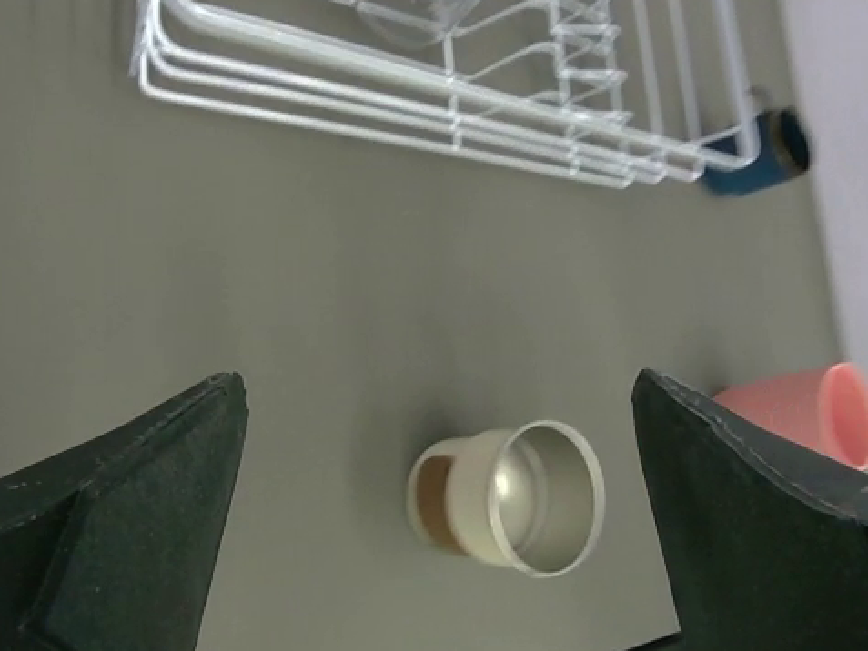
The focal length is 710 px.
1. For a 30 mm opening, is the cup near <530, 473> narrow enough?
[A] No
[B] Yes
[A]
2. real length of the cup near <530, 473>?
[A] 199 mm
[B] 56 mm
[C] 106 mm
[C]
